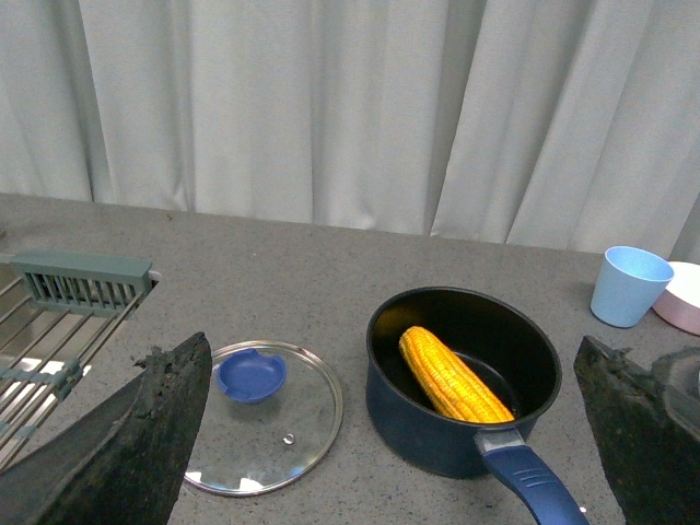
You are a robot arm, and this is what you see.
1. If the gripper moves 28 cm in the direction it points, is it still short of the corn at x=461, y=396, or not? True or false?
false
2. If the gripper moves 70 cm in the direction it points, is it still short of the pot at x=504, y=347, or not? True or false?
false
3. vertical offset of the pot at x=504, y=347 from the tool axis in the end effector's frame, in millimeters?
It's 225 mm down in the gripper's frame.
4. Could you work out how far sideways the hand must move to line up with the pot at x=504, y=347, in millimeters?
Just about 149 mm right.
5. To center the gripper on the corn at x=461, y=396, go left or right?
For the corn at x=461, y=396, it's right.
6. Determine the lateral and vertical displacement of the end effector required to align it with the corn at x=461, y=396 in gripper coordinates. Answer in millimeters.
You'd move 84 mm right and 210 mm down.
